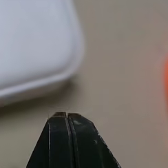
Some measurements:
Input: Of the surface at (72, 27) and the surface at (54, 140), which sits deeper in the scene?
Output: the surface at (72, 27)
Input: please estimate depth for the surface at (54, 127)
(Unit: centimetres) A rough figure will do.
Output: ~10 cm
Input: Judging from the image, how far is the surface at (89, 85) from the surface at (34, 33) (centimetres)? A rough figure will do.
Output: ~5 cm
Input: How much distance separates the camera from the surface at (34, 33) (centimetres)? A rough figure will do.
Output: ~14 cm
Input: What distance separates the surface at (54, 127) from the surface at (34, 163) (centimetres)? A rough figure will do.
Output: ~2 cm
Input: What's the length of the vector from the surface at (72, 27) to the surface at (54, 140) (centimetres)? A rough figure will do.
Output: ~8 cm
